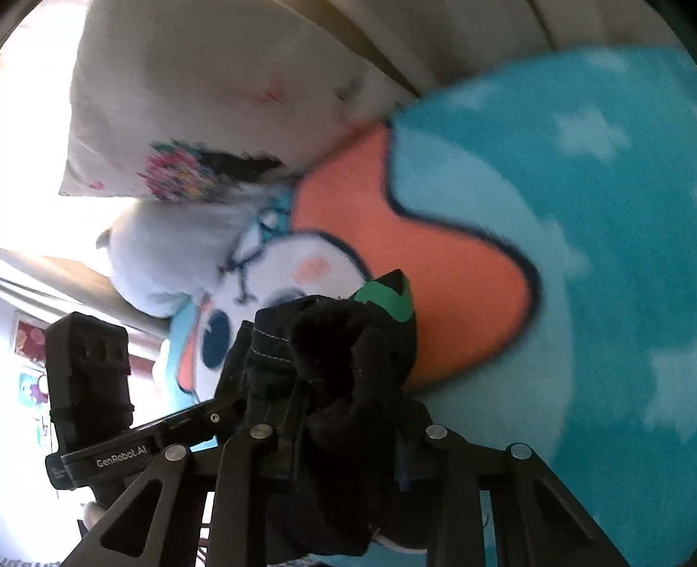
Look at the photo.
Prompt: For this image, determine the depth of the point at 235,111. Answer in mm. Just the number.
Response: 189

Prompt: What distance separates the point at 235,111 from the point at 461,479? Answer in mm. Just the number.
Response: 262

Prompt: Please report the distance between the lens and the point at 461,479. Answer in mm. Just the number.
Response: 54

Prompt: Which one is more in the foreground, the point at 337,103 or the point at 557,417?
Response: point at 557,417

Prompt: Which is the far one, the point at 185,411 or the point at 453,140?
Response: point at 453,140

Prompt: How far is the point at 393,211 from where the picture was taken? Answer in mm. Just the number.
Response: 211

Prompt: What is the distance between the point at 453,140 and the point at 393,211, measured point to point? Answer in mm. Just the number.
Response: 77

